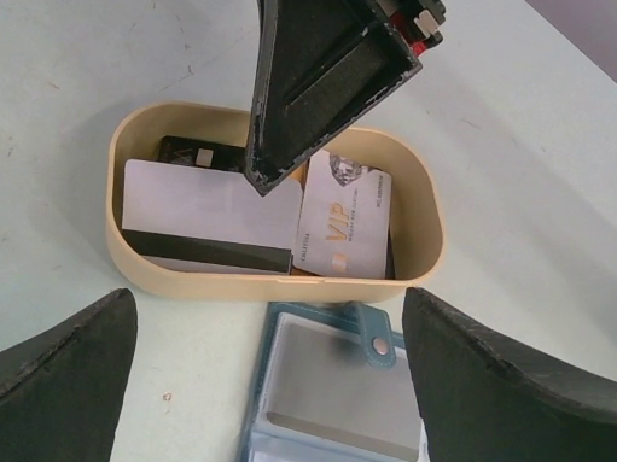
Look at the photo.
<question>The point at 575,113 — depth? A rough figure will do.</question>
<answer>49 cm.</answer>
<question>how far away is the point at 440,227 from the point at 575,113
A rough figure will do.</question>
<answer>27 cm.</answer>
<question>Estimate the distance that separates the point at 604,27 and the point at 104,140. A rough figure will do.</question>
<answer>54 cm.</answer>
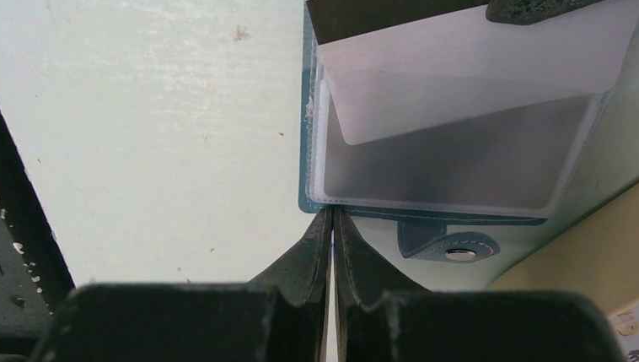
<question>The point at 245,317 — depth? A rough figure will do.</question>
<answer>3 cm.</answer>
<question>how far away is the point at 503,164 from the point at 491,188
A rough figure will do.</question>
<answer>1 cm.</answer>
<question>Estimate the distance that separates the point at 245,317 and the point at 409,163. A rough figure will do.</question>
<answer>10 cm.</answer>
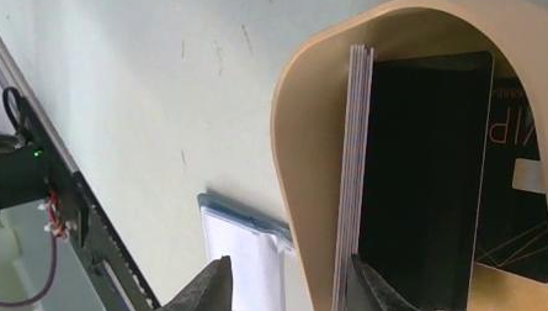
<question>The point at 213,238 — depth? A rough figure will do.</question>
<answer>33 cm.</answer>
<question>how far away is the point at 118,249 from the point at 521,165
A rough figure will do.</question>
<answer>44 cm.</answer>
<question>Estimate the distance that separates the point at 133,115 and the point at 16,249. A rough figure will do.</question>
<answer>71 cm.</answer>
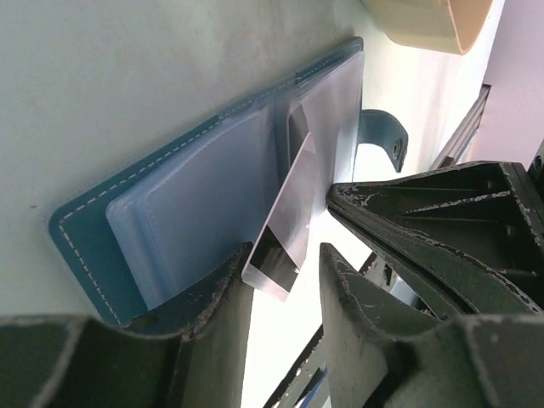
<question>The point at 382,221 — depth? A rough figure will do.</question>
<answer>16 cm.</answer>
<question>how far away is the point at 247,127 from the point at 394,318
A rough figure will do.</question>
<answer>8 cm.</answer>
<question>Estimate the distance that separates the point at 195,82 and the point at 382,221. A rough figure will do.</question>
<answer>10 cm.</answer>
